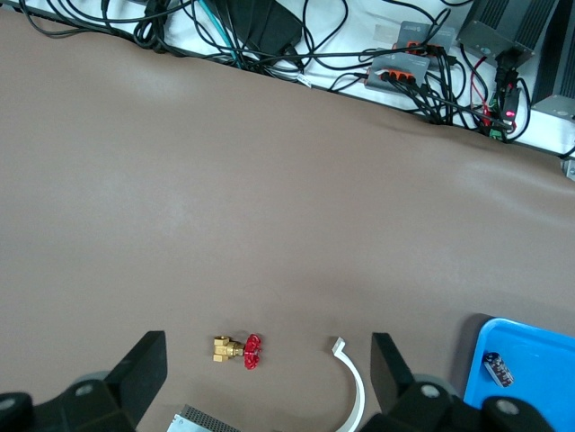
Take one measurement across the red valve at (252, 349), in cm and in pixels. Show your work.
Physical size ≈ 5.2 cm
Edges: (249, 369), (255, 334)
Size in pixels = √((255 - 249)² + (369 - 334)²) = 36 px
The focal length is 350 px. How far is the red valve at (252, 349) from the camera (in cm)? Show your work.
Depth = focal length × physical size / size in pixels = 350 × 5.2 / 36 = 50.6 cm
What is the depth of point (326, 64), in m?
0.615
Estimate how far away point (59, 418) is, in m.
0.097
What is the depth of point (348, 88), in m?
0.617
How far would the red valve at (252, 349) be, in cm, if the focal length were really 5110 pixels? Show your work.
Depth = focal length × physical size / size in pixels = 5110 × 5.2 / 36 = 738.1 cm
